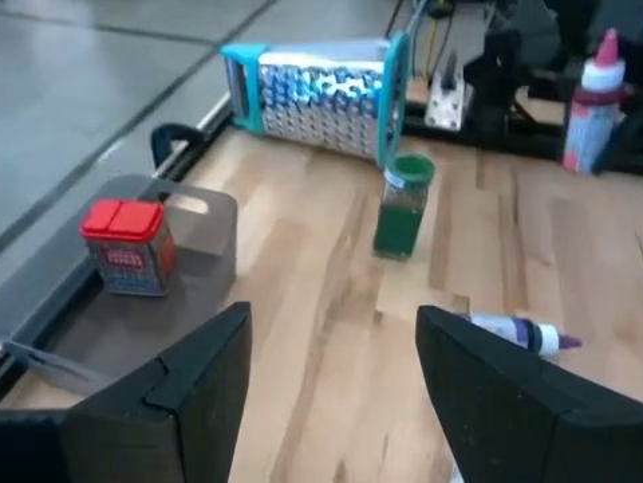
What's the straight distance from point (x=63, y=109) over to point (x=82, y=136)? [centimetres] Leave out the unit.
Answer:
31.8
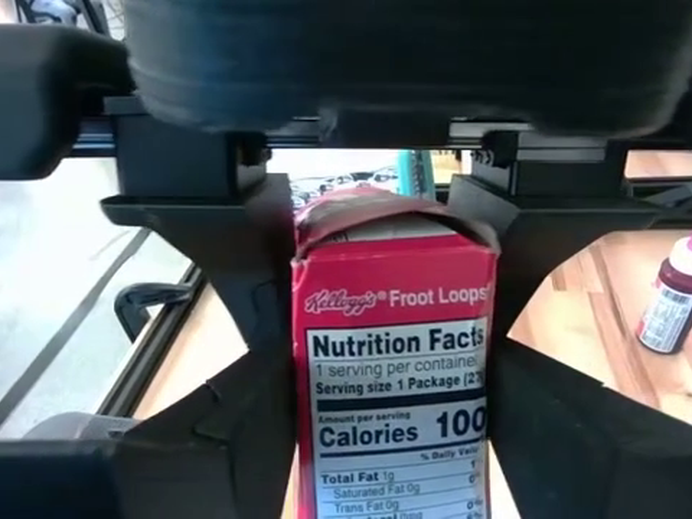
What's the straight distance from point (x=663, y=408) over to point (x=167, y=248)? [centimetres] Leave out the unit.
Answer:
201.5
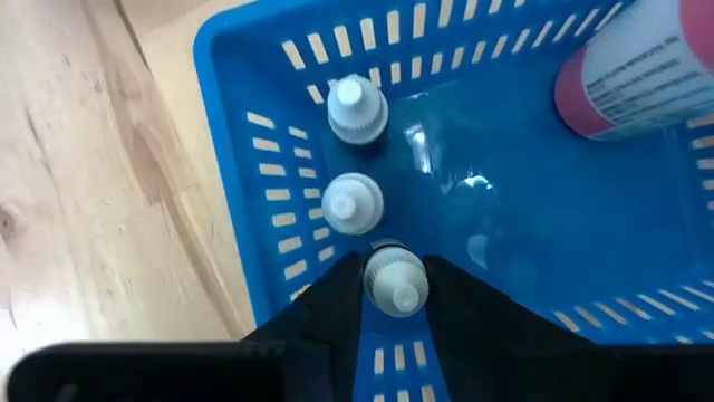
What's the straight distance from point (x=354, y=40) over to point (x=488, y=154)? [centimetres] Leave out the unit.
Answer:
6.6
